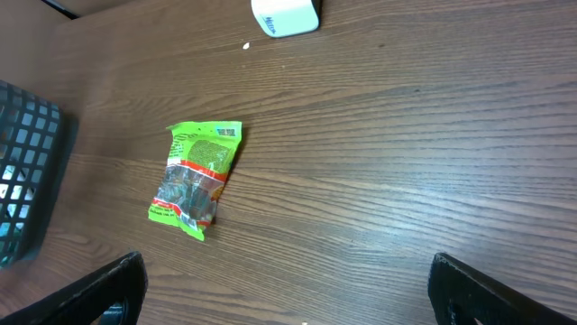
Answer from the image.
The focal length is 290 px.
- From the image, estimate how long the green packet really is.
- about 16.7 cm
